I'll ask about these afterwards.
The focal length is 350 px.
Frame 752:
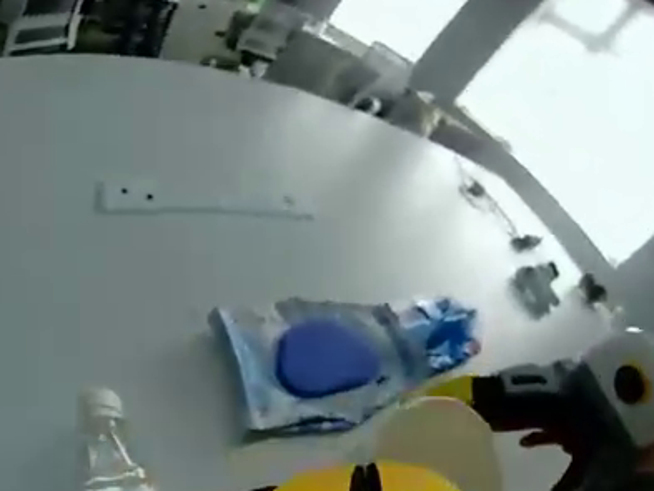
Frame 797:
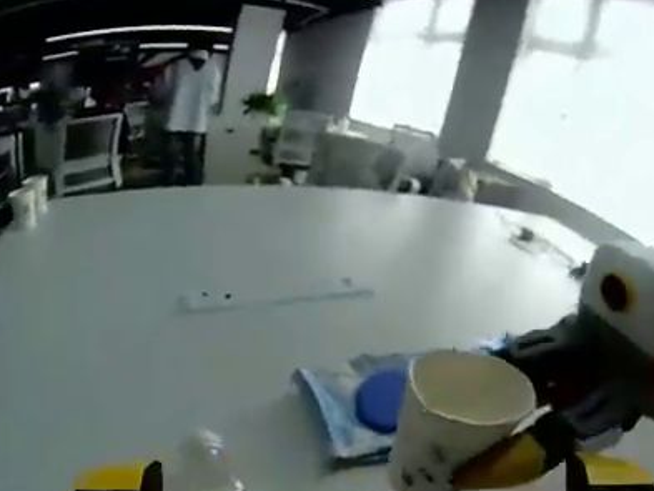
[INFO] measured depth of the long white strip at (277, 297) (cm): 49
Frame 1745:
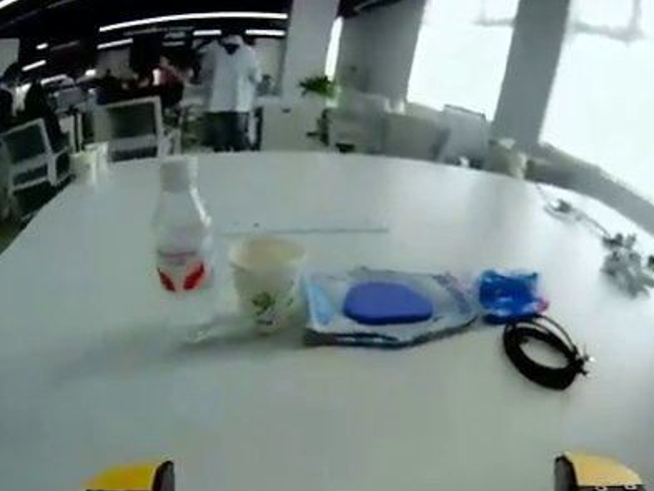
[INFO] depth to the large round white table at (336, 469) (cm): 22
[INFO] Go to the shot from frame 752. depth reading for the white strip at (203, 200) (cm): 42
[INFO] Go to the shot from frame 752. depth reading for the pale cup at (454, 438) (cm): 13
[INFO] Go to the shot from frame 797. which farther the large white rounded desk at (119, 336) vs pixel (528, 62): pixel (528, 62)
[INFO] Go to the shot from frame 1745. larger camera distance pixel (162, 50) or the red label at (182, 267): pixel (162, 50)
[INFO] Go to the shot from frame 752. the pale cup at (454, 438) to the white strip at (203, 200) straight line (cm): 38
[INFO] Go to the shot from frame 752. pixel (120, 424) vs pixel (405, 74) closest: pixel (120, 424)
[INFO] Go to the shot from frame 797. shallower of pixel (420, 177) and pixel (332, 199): pixel (332, 199)
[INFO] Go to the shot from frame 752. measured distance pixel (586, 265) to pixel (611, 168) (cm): 66
